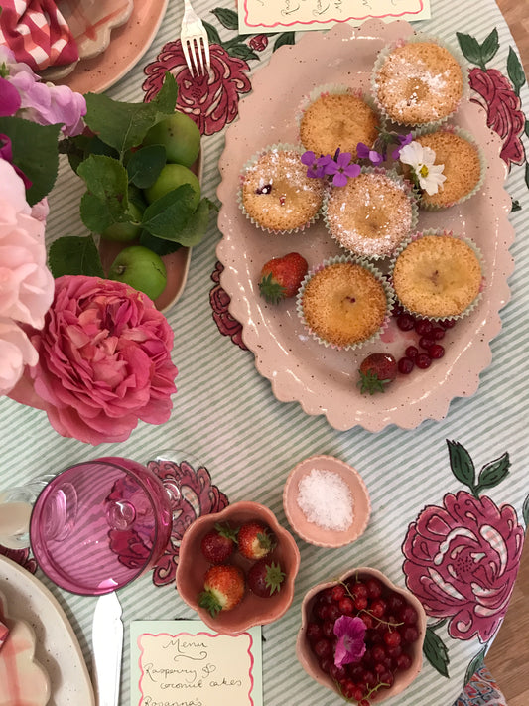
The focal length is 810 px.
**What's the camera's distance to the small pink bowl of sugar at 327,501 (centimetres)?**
61.4 centimetres, roughly.

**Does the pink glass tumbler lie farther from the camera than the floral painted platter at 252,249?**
no

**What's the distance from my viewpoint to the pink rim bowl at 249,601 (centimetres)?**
About 60.1 centimetres from the camera.

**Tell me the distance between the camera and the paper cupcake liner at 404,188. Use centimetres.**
It's about 64.5 centimetres away.

